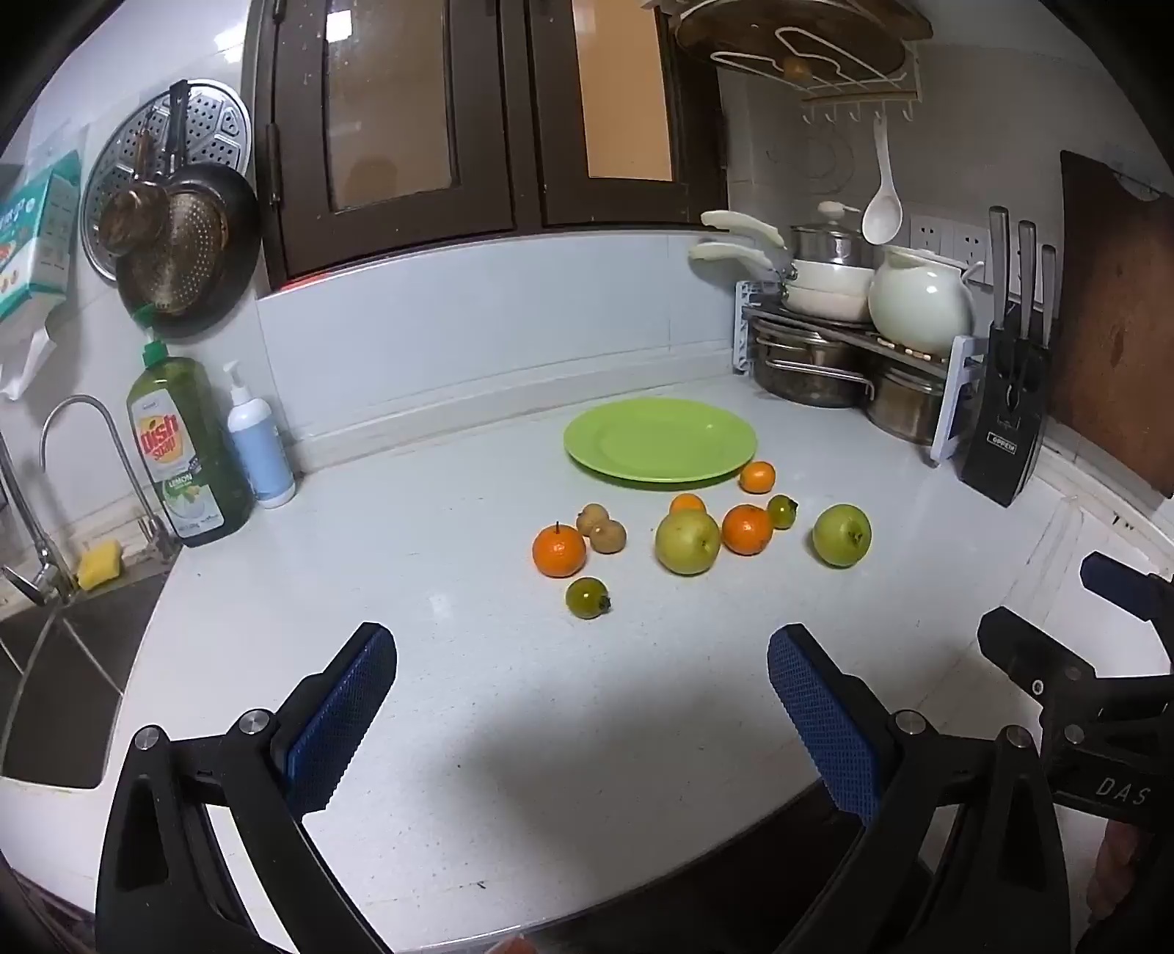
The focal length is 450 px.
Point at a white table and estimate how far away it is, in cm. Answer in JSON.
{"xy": [456, 705], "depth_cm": 24.9}
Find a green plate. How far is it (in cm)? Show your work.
Location: (661, 442)
Opposite edges: (563, 435), (757, 446)
Span in the image = sqrt((757 - 563)**2 + (446 - 435)**2) = 194 px
Actual span ~ 22.2 cm
Distance = focal length * actual span / span in the image = 450 * 22.2 / 194 = 51.5 cm
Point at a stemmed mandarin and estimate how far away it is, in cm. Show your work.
Location: (560, 549)
Opposite edges: (531, 551), (586, 551)
Span in the image = 586 - 531 = 55 px
Actual span ~ 4.1 cm
Distance = focal length * actual span / span in the image = 450 * 4.1 / 55 = 33.5 cm
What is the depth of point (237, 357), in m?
0.434
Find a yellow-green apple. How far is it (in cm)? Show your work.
Location: (688, 541)
Opposite edges: (687, 508), (687, 576)
Span in the image = 576 - 508 = 68 px
Actual span ~ 5.0 cm
Distance = focal length * actual span / span in the image = 450 * 5.0 / 68 = 33.1 cm
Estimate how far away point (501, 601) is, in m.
0.327
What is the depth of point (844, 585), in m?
0.306
